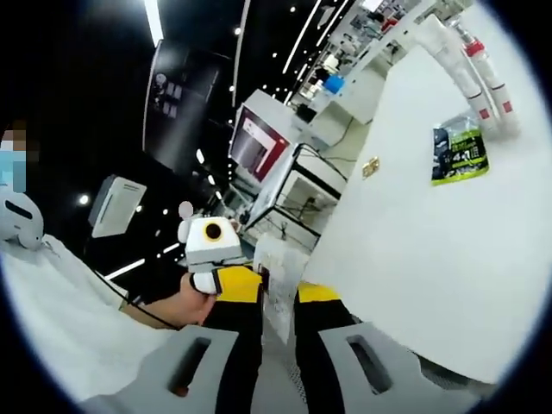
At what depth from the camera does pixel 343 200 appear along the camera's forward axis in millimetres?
495

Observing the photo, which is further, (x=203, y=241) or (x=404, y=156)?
(x=404, y=156)

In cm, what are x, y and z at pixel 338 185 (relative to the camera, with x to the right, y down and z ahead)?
(70.5, -21.3, 203.5)

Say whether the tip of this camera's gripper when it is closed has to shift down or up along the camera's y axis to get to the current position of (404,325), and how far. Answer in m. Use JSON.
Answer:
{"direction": "down", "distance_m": 0.092}

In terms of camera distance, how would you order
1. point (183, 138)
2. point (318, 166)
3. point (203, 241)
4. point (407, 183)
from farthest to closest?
1. point (318, 166)
2. point (183, 138)
3. point (407, 183)
4. point (203, 241)

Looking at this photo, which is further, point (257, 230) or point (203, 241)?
point (257, 230)

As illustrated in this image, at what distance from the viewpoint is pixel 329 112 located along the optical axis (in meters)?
3.18

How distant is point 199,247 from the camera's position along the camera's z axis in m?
0.22

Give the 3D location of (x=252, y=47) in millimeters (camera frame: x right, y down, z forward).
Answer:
(-523, -3221, 2707)

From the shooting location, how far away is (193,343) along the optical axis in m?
0.05

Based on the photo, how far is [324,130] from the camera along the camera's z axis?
131.88 inches

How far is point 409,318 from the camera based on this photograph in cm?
14.5

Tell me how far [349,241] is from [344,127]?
11.588ft

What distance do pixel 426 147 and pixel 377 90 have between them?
2.50 m

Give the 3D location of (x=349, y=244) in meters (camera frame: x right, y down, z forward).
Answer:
(0.151, 0.085, 0.357)

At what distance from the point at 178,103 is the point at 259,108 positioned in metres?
4.19

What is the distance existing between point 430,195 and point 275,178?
45.8cm

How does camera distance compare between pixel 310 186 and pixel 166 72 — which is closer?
pixel 166 72

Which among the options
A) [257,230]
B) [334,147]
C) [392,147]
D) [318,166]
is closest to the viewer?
[392,147]

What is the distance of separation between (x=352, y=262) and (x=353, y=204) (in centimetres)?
17.1

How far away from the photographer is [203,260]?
223 mm

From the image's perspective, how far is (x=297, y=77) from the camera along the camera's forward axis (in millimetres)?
4556

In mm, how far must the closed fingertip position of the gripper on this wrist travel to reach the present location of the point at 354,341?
79

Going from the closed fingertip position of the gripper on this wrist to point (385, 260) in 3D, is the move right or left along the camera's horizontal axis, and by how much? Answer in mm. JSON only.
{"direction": "right", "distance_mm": 160}

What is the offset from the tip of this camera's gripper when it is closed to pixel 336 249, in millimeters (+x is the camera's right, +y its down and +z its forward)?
(121, 47, 259)

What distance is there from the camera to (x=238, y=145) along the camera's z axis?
757 millimetres

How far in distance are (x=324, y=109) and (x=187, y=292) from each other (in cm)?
367.0
